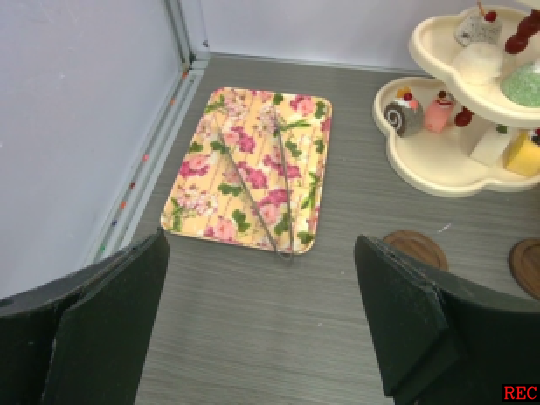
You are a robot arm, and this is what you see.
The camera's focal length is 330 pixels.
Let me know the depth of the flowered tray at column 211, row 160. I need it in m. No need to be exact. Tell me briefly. Around 0.52 m.
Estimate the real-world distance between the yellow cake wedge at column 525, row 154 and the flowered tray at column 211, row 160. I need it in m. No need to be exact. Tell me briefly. I get 0.46 m.
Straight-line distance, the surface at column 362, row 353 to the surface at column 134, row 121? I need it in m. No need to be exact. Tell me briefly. 0.49 m or so.
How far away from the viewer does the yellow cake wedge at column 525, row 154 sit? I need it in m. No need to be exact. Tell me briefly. 0.47 m.
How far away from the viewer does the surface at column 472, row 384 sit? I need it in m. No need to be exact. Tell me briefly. About 0.07 m from the camera.
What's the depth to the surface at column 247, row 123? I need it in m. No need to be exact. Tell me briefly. Maybe 0.56 m.
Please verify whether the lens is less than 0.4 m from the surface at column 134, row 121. Nope
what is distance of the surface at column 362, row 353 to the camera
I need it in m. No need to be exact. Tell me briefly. Close to 0.37 m.
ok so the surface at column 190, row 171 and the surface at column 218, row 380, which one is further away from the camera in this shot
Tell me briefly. I think the surface at column 190, row 171.
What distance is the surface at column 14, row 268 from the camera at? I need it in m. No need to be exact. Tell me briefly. 0.37 m or so.
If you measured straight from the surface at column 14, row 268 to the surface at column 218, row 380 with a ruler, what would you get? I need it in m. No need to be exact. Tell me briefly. About 0.26 m.
